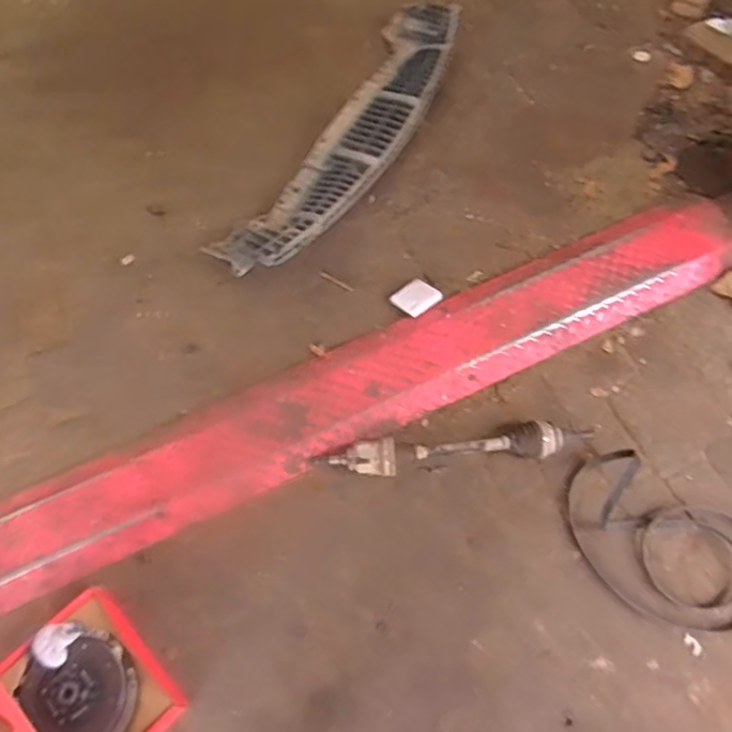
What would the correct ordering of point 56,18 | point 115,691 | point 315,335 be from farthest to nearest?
point 56,18 > point 315,335 > point 115,691

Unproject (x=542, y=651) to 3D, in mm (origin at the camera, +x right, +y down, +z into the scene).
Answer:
(361, 587, 1259)

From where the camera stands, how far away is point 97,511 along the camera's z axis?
4.717ft

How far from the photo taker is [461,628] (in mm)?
1292

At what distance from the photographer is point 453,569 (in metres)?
1.342

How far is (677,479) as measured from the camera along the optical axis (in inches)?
53.96

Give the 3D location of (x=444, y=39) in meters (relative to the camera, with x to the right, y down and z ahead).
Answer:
(0.224, -0.933, 1.792)

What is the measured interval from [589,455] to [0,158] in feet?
6.353

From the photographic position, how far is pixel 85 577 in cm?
139.6

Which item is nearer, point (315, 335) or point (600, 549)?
point (600, 549)

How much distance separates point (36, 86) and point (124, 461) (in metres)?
1.370

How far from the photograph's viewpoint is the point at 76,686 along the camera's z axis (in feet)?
4.139

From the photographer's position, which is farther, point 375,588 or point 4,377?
point 4,377

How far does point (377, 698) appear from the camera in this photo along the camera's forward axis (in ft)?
4.082

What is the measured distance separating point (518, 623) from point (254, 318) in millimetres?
989

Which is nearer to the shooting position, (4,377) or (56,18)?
(4,377)

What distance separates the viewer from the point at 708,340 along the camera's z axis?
4.846ft

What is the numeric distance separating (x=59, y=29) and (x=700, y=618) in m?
2.529

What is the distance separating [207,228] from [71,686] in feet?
3.902

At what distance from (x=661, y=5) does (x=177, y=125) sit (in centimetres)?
150.8

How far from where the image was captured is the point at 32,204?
183.6cm

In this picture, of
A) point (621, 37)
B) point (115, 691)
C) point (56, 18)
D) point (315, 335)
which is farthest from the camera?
point (56, 18)

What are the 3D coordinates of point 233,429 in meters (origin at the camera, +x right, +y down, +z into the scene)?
(-0.318, 0.154, 1.465)
